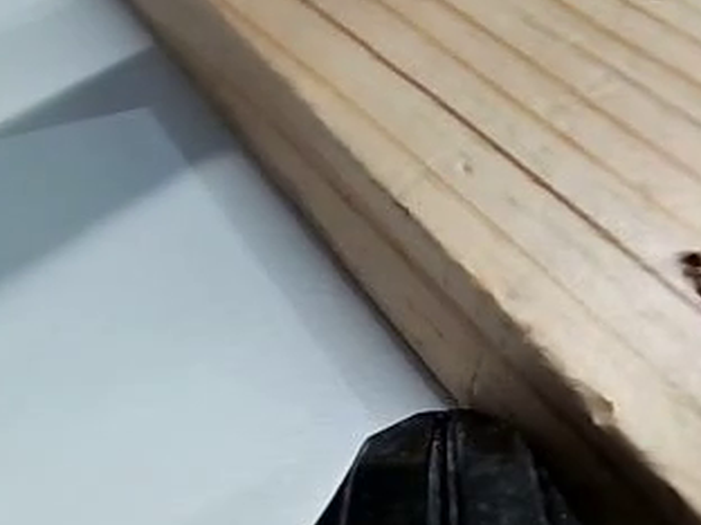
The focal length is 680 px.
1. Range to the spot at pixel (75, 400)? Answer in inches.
4.2 in
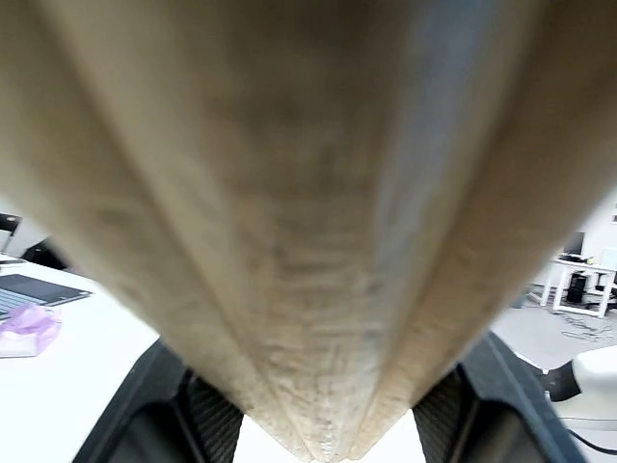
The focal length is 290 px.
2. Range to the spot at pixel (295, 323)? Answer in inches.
2.0 in
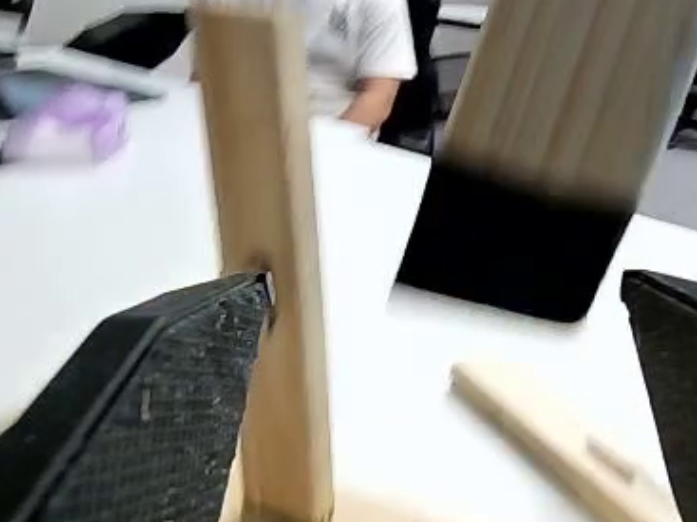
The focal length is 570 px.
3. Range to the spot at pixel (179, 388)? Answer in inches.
2.9 in
